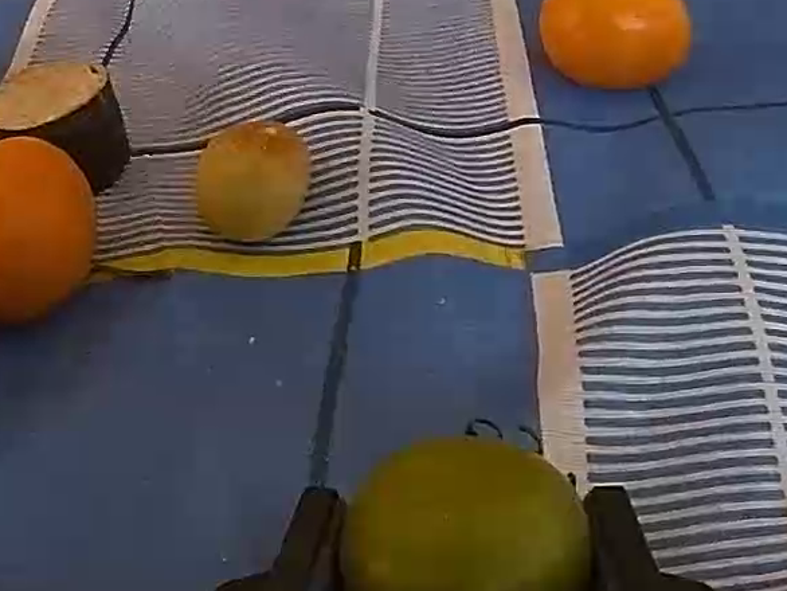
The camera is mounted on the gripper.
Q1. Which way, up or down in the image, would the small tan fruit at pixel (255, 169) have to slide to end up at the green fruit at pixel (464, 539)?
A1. down

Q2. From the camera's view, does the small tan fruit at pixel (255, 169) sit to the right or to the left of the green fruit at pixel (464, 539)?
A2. left

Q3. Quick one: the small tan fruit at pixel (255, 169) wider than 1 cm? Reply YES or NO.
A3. YES

